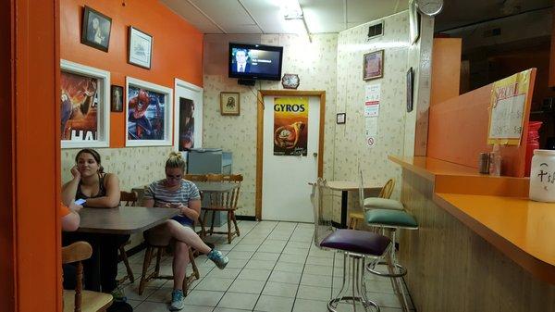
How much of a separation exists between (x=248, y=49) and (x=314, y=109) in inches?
50.4

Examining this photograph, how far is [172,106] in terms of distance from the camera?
495 centimetres

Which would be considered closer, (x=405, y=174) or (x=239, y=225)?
(x=405, y=174)

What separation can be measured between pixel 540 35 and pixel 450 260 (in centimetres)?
387

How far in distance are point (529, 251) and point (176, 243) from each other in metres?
2.67

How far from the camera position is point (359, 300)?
9.62 feet

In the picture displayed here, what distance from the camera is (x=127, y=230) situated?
2.28 m

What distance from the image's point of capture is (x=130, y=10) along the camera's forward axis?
12.9 feet

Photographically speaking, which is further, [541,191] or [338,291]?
[338,291]

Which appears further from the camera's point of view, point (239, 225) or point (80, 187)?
point (239, 225)

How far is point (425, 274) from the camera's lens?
266 cm

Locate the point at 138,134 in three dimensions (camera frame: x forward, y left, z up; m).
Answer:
(4.26, 1.51, 0.23)

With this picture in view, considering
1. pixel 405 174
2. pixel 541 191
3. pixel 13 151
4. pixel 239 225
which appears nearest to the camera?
pixel 13 151

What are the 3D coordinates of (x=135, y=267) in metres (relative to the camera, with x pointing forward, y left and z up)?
(3.81, 1.37, -1.07)

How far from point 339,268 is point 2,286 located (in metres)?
3.36

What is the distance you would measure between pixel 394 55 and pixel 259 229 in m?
2.89

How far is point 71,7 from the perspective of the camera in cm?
310

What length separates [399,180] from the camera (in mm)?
4809

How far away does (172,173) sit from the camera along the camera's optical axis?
3.27 meters

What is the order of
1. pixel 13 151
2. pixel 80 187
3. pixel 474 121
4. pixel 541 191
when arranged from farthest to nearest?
pixel 80 187
pixel 474 121
pixel 541 191
pixel 13 151

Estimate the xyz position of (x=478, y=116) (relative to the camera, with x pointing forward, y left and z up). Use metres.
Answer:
(2.25, -1.15, 0.23)

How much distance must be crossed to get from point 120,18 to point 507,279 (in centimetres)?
375

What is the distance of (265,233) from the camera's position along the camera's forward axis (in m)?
5.24
